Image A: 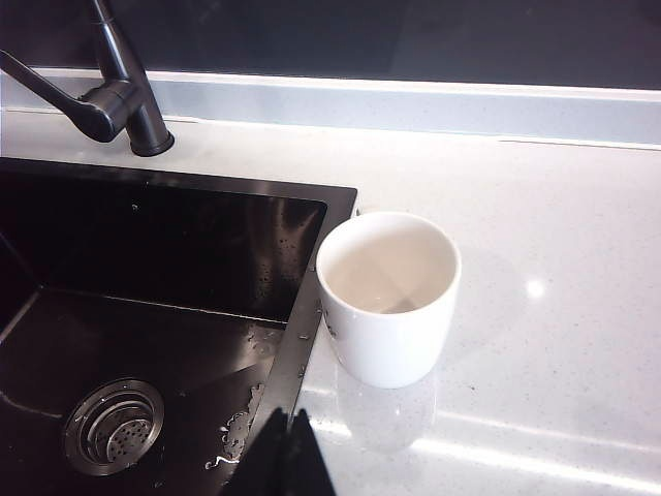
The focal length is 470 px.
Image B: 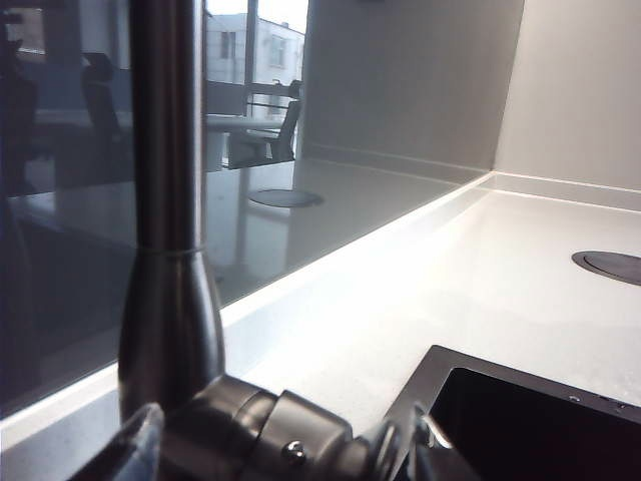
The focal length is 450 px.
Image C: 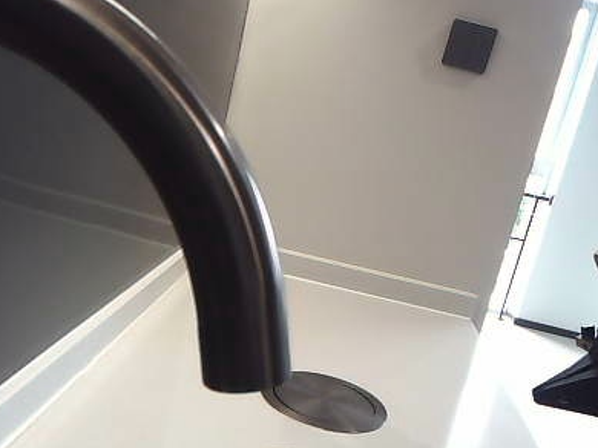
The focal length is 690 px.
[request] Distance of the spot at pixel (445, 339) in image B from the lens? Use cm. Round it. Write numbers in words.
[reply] Forty-three centimetres.
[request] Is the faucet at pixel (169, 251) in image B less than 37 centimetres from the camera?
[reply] Yes.
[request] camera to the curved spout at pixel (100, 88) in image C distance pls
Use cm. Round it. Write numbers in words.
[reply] Seventeen centimetres.
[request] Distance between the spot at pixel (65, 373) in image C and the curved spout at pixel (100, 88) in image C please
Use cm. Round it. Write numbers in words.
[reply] Sixty-seven centimetres.
